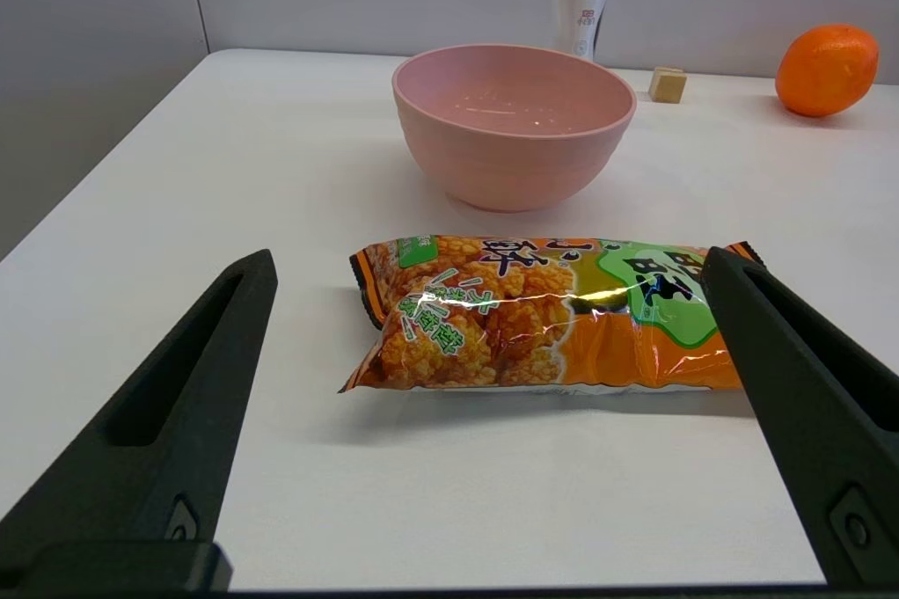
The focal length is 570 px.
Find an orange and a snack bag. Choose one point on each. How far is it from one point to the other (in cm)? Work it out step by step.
Orange: pixel (828, 68), depth ≈ 48.0 cm
Snack bag: pixel (551, 312), depth ≈ 23.5 cm
Difference across the image ≈ 34.3 cm
Depth difference = 48.0 − 23.5 = 24.5 cm
Distance = √(difference across the image² + depth difference²) = √(34.3² + 24.5²) = 42.2 cm
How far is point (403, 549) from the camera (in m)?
0.20
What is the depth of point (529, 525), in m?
0.21
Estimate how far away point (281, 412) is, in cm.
24.3
